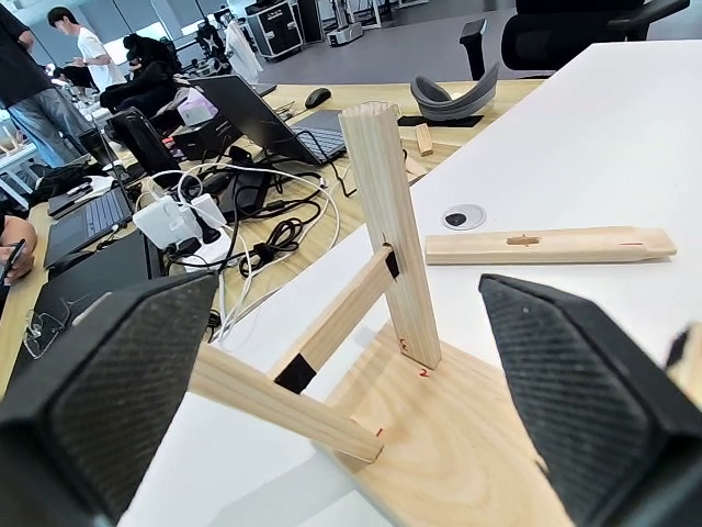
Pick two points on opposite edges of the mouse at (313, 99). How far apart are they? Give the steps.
Physical size ≈ 9.8 cm
Edge pixels: (305, 105), (328, 89)
Size in pixels = √((328 - 305)² + (105 - 89)²) = 28 px
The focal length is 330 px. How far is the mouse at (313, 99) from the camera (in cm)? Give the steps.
Distance from the camera = focal length × physical size / size in pixels = 330 × 9.8 / 28 = 115.5 cm
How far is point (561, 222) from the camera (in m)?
0.407
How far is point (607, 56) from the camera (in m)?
0.671
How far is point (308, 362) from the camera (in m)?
0.194
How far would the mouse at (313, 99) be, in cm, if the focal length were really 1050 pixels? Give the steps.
Distance from the camera = focal length × physical size / size in pixels = 1050 × 9.8 / 28 = 367.5 cm
